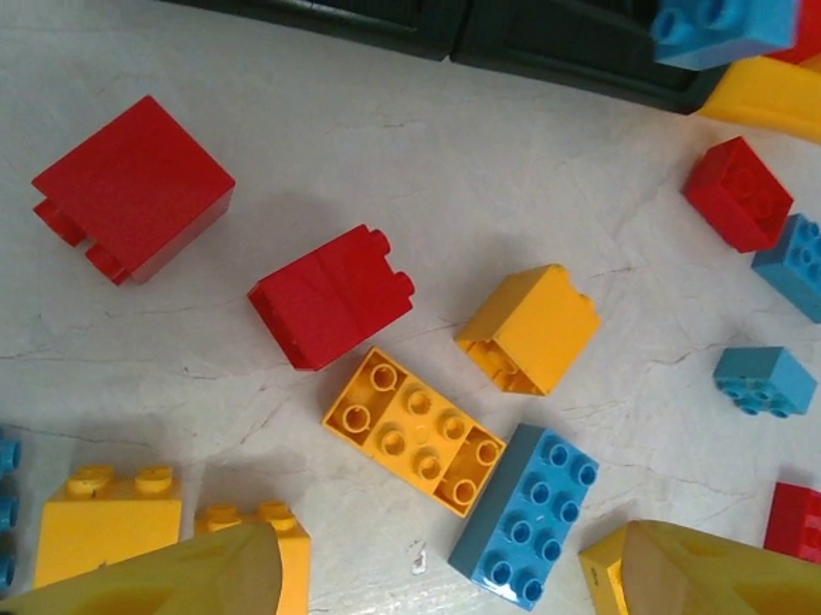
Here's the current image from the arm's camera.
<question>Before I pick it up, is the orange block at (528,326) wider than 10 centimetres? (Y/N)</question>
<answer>N.</answer>
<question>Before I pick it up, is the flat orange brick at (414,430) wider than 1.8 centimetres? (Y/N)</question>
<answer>Y.</answer>
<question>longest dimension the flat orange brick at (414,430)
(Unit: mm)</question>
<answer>~61 millimetres.</answer>
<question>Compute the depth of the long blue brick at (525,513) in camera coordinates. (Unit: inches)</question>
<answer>~8.3 inches.</answer>
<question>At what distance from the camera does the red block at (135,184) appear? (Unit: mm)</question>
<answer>~148 millimetres.</answer>
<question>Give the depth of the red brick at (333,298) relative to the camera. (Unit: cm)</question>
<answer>~17.0 centimetres.</answer>
